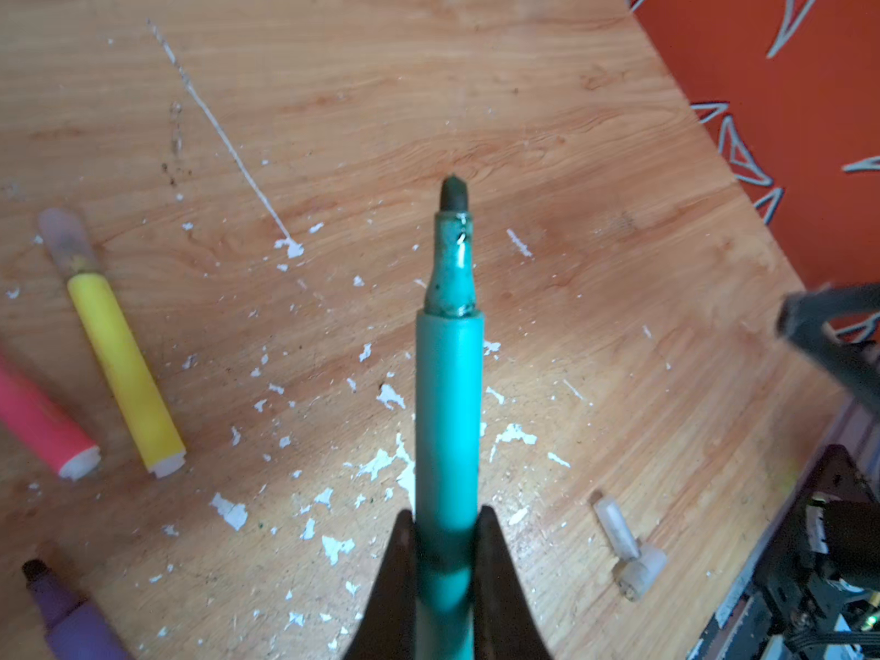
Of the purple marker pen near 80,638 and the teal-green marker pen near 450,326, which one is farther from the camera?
purple marker pen
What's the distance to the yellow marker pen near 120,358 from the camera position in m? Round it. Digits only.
0.18
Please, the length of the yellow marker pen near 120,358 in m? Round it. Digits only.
0.14
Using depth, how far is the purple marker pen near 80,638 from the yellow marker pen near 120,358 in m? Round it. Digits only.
0.10
